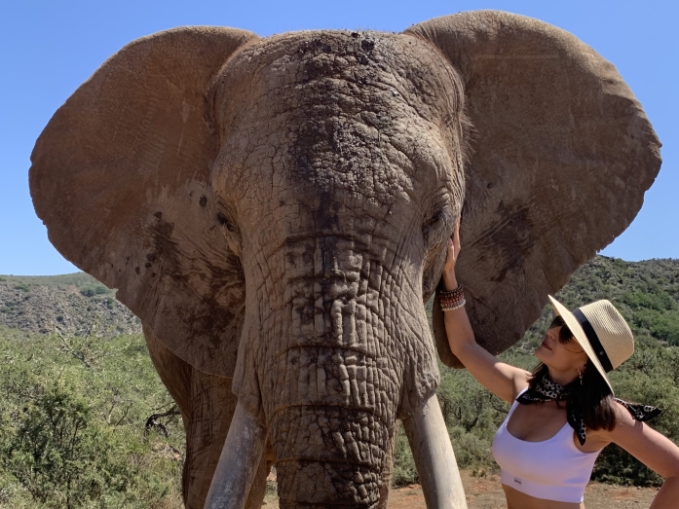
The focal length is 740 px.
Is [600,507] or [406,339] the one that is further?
[600,507]

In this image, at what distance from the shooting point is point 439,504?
260 centimetres

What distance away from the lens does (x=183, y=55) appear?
375cm

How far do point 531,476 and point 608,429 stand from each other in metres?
0.33

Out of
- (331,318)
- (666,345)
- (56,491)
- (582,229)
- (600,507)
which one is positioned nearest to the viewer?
(331,318)

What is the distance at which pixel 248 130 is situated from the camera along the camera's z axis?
3.02 meters

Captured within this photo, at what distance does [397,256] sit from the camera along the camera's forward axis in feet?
9.11

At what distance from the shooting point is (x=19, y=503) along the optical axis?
662 cm

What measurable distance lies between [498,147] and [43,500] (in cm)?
641

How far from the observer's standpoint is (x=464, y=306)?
3484mm

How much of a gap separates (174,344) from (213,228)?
605mm

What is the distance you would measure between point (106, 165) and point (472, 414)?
12.4 metres

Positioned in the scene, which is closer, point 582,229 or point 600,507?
point 582,229

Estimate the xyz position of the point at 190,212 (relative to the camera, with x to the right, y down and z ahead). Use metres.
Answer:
(-0.74, -0.21, 3.69)

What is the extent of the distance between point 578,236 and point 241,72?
1907 millimetres

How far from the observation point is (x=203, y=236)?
3651 mm

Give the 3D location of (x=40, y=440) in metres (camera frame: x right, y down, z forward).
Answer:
(-3.27, 2.03, 8.16)

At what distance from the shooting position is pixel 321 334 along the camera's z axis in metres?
2.48

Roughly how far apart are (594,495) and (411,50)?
886cm

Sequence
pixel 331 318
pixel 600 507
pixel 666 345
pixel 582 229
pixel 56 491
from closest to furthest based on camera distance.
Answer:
1. pixel 331 318
2. pixel 582 229
3. pixel 56 491
4. pixel 600 507
5. pixel 666 345

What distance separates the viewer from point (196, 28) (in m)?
3.75

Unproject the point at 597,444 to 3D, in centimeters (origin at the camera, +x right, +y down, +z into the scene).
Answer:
(96, 71, 275)

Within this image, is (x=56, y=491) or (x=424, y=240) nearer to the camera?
(x=424, y=240)
